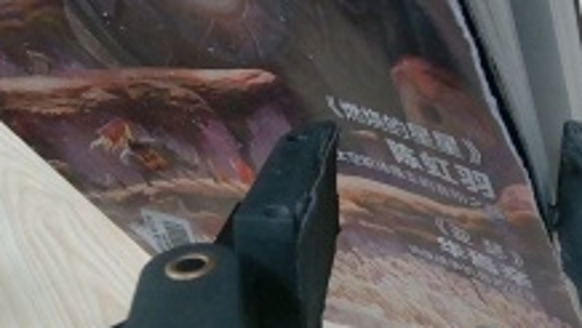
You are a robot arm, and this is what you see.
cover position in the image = (x=204, y=9)
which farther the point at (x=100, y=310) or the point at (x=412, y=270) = point at (x=100, y=310)
